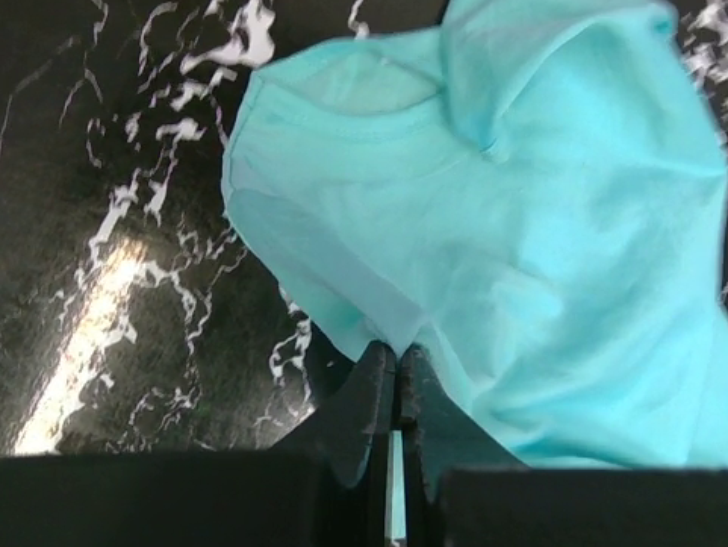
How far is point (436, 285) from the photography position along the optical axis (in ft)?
1.081

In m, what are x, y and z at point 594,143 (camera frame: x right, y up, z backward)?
(0.137, 0.078, -0.344)

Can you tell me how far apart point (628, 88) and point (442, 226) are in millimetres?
130

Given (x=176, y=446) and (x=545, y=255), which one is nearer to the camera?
(x=176, y=446)

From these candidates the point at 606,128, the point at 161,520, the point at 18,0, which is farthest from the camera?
the point at 606,128

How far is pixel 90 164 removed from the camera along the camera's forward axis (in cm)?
30.8

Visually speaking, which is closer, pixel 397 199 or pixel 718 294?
pixel 397 199

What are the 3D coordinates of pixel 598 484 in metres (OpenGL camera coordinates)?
(0.014, -0.012, -0.033)

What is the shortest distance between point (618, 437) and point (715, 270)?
0.124m

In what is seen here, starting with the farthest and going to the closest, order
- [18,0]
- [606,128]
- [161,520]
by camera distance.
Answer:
[606,128] > [18,0] > [161,520]

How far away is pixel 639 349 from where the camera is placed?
0.338m

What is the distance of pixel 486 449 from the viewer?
0.084 meters

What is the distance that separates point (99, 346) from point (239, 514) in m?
0.293

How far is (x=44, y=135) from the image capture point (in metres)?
0.304

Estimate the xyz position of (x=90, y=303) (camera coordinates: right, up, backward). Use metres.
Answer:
(-0.138, -0.016, -0.307)

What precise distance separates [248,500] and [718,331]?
0.405 m

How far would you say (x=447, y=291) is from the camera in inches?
12.97

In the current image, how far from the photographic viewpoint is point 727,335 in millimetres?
374

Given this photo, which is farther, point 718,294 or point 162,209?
point 718,294

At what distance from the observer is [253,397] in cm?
32.2

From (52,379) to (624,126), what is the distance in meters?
0.340

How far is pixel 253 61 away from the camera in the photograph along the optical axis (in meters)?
0.324

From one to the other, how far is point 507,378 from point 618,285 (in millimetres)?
90
